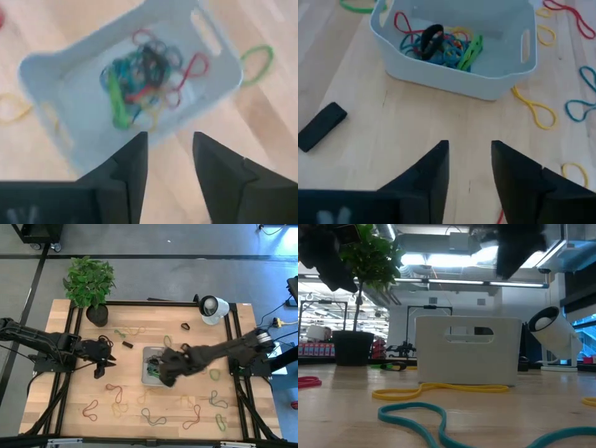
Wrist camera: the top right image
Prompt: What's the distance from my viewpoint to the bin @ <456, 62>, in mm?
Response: 292 millimeters

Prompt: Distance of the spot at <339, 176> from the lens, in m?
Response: 0.214 meters

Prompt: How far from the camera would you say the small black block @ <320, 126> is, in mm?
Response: 222 millimeters

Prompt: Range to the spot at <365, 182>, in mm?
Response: 216 millimeters

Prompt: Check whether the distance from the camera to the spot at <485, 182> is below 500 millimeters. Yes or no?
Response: yes

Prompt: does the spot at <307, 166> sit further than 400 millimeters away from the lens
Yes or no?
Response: no

